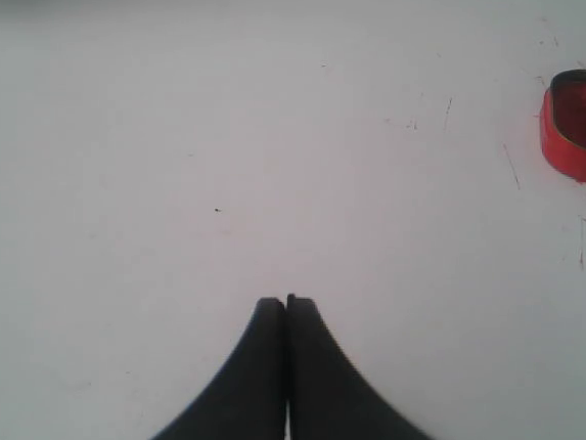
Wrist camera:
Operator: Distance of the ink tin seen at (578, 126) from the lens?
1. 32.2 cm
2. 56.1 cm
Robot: 1. 32.2 cm
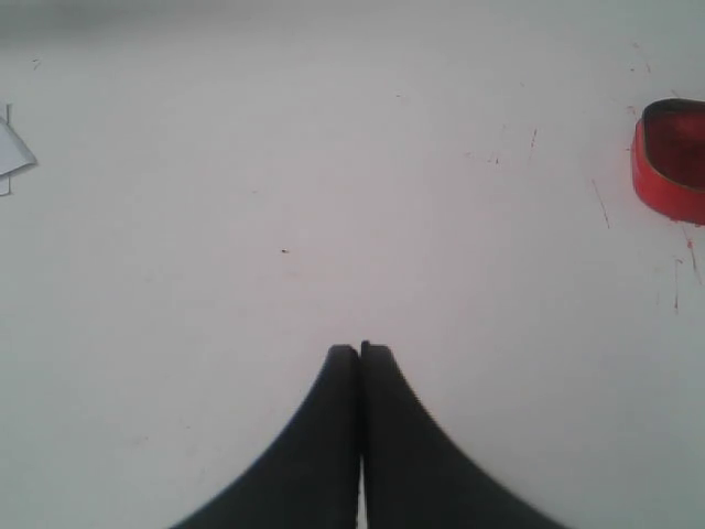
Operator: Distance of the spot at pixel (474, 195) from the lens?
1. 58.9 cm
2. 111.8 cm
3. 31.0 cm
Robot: 3. 31.0 cm
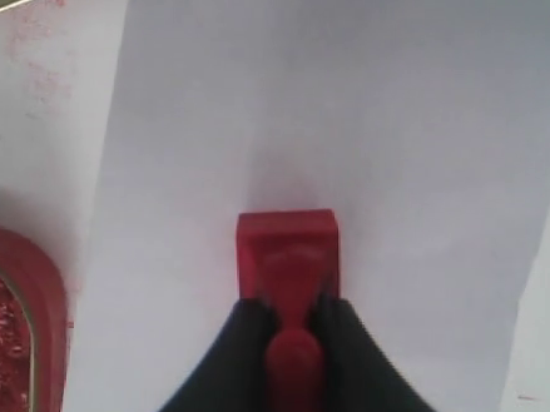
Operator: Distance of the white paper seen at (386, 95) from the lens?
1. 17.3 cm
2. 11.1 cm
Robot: 1. 17.3 cm
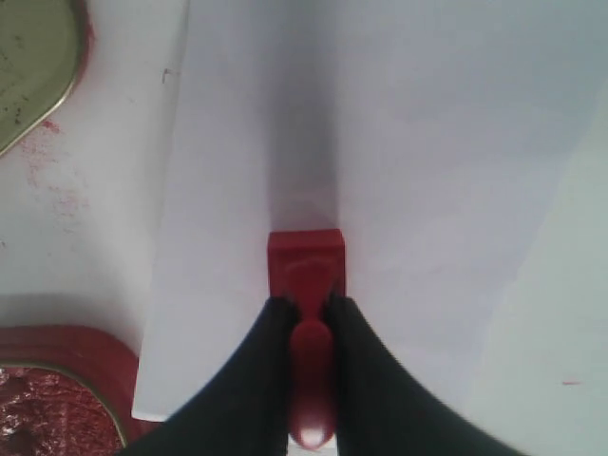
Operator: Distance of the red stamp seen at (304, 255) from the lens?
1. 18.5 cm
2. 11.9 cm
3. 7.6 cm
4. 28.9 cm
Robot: 2. 11.9 cm
